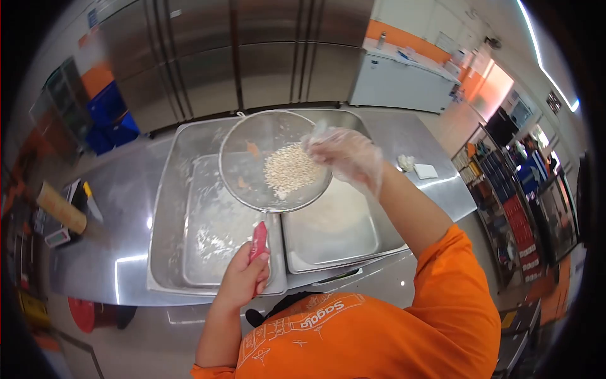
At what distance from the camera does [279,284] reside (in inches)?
14.18

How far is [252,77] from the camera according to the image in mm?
1530

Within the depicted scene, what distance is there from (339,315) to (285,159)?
317mm

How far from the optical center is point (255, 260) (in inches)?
10.94

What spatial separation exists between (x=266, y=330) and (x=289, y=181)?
286 millimetres

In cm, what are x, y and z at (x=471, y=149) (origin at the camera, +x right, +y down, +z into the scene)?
(201.2, -55.6, 147.5)

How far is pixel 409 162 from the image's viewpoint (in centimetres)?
71.7

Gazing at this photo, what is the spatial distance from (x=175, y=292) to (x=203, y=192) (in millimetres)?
364

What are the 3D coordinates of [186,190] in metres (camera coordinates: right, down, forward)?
(-0.365, -0.025, 0.572)

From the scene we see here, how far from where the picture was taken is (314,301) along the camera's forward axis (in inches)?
14.37

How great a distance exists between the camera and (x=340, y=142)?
27.8cm

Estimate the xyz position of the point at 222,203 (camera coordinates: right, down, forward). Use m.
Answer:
(-0.234, 0.018, 0.587)

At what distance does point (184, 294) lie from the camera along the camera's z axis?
0.309 m

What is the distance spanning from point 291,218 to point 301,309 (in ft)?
0.891

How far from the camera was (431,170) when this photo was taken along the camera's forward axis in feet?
2.418

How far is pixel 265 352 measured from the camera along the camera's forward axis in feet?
0.679

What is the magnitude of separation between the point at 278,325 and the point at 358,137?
12.59 inches
